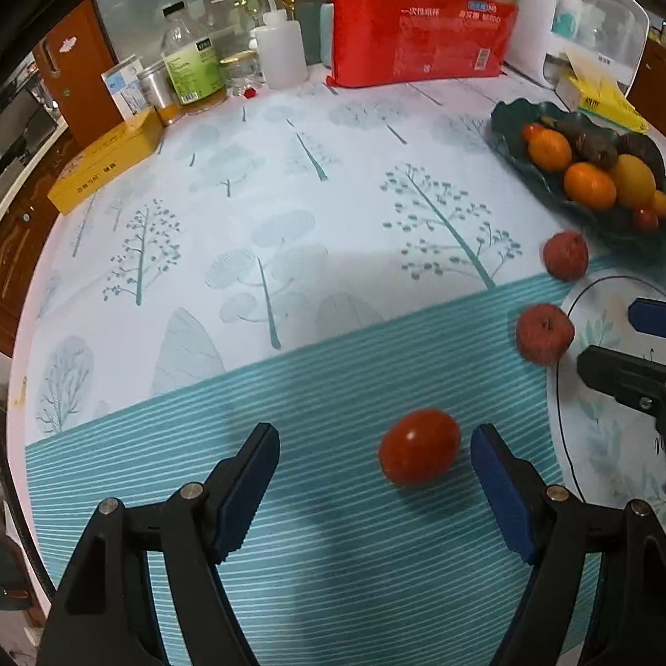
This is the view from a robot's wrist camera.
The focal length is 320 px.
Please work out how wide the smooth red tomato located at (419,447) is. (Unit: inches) Around 1.4 in, I'd say.
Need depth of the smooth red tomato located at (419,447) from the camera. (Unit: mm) Maybe 115 mm.
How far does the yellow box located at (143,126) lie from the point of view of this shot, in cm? Its depth is about 23.8 cm.
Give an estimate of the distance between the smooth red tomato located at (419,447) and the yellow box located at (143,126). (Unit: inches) 17.7 in
